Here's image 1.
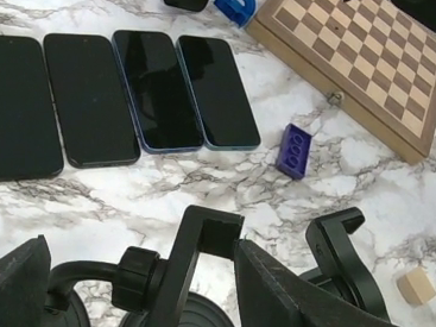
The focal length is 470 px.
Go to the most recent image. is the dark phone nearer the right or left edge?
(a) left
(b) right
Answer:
(a)
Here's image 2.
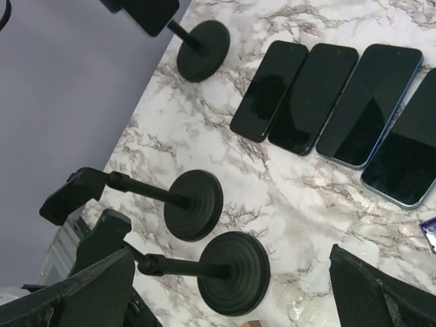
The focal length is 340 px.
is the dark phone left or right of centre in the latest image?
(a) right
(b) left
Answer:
(a)
